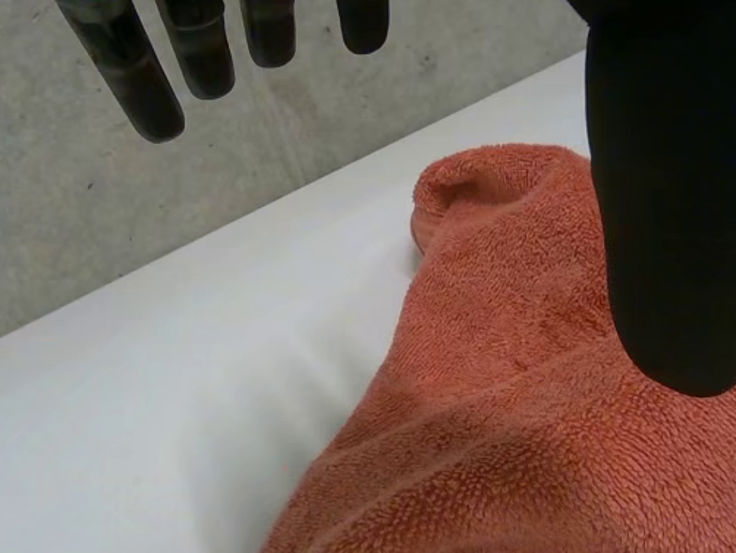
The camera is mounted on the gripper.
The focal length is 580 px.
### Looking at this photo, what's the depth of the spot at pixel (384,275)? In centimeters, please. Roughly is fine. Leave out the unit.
41

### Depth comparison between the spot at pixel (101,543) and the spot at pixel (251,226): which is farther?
spot at pixel (251,226)

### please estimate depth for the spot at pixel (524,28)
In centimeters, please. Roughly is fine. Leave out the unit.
76

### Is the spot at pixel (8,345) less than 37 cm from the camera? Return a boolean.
False

